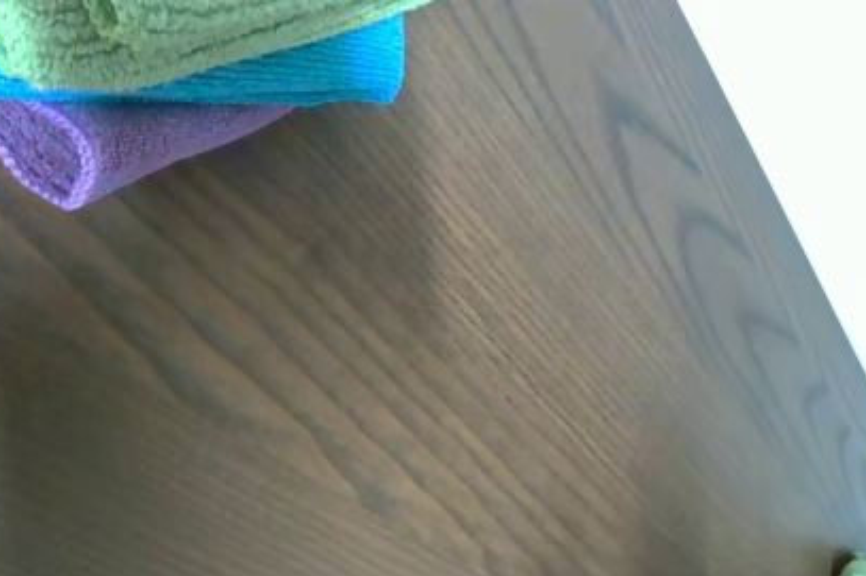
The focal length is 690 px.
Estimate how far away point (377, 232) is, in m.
0.27
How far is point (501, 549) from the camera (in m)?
0.33
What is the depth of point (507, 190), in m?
0.32
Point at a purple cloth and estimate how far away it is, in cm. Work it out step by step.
Position in the image: (75, 149)
Opposite edges: (86, 203), (90, 106)
Span in pixels = √((90 − 86)² + (203 − 106)²) = 97 px
Physical span ≈ 2.3 cm
Depth = focal length × physical span / span in pixels = 690 × 2.3 / 97 = 16.4 cm
